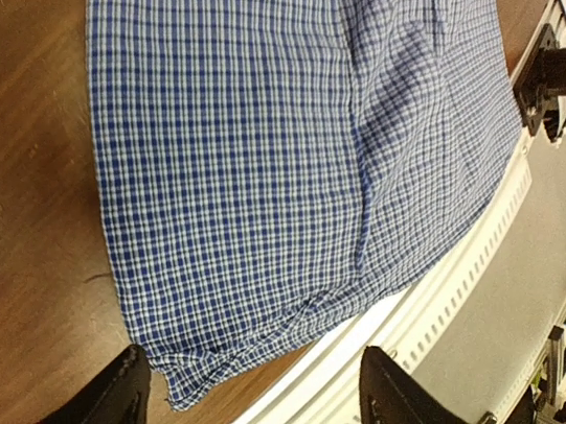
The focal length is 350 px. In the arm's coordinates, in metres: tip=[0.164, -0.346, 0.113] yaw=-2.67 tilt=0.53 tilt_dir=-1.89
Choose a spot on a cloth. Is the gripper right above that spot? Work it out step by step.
Cloth: at (306, 115)
Spot straight below the gripper: (184, 272)
Offset right in the picture: about 0.073 m
Offset up in the picture: about 0.088 m
Picture right, in the arm's axes = (cos(yaw), sin(yaw)) = (cos(-2.67), sin(-2.67)) = (-0.891, -0.454)
Picture up, in the arm's axes = (-sin(yaw), cos(yaw)) = (0.454, -0.891)
Move = offset right * picture right + offset up * picture up = 0.073 * (-0.891, -0.454) + 0.088 * (0.454, -0.891) = (-0.025, -0.112) m
Target = tip + move = (0.164, -0.346) + (-0.025, -0.112) = (0.139, -0.458) m
Distance to move = sqrt((-0.025)^2 + (-0.112)^2) = 0.115 m
Lined up (within 0.02 m)? 0.115 >= 0.02, so no
